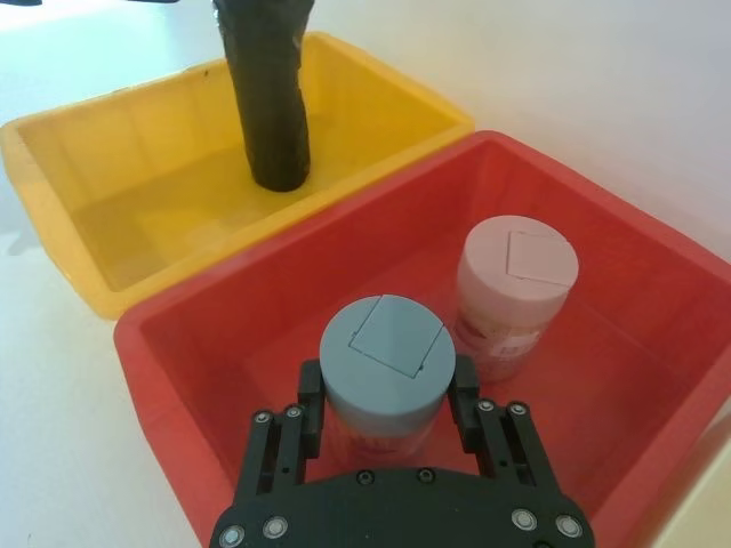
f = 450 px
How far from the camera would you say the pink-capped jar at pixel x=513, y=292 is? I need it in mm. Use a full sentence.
Along the camera's viewing axis, the pink-capped jar at pixel x=513, y=292 is 165 millimeters out.
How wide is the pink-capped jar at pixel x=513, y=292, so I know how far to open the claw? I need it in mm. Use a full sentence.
The real width of the pink-capped jar at pixel x=513, y=292 is roughly 43 millimeters.
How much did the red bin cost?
The photo doesn't show what the red bin cost, so I can't tell.
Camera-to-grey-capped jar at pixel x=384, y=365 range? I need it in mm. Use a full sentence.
The grey-capped jar at pixel x=384, y=365 appears at a camera distance of 147 millimeters.
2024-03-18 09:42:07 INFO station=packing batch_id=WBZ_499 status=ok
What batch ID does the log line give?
WBZ_499
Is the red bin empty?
No, it isn't.
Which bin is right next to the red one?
A yellow bin is right next to the red one.
